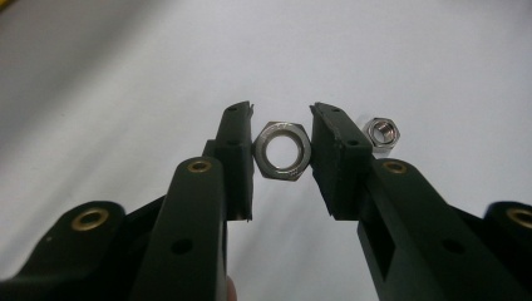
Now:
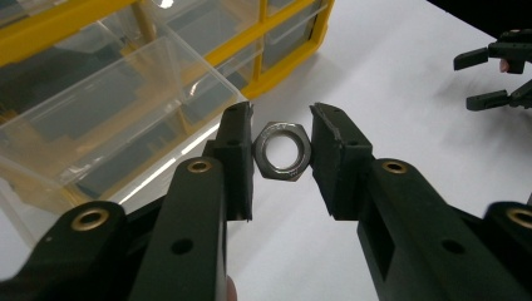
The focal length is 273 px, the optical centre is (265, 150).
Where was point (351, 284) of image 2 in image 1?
[293, 265]
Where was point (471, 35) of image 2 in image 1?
out of view
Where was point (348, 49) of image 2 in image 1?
out of view
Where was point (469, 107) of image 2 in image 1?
out of view
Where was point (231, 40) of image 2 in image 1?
out of view
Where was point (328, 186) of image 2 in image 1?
on the gripper
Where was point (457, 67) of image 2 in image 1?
out of view
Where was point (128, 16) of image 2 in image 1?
out of view
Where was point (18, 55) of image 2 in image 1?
out of view
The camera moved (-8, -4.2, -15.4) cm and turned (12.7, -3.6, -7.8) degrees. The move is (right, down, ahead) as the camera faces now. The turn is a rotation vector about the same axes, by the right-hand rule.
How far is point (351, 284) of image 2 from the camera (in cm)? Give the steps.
In image 1: (293, 265)
Lens distortion: small
Without the rotation = (293, 265) rotated by (-12.7, 3.6, 7.8) degrees = (293, 351)
Shift in y = 351 − 284 = 67 px
Pixels from centre = 351 − 150 = 201 px
Depth = (focal length × move down − pixels from centre × move ahead) ÷ shift = (273 × (-4.2) − 201 × (-15.4)) ÷ 67 = (-1146.6 − (-3095.4)) ÷ 67 = 1948.8 ÷ 67 = 29.1 cm
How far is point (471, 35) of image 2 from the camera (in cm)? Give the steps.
In image 1: out of view, so can't triangulate
Depth ≈ 50.4 cm
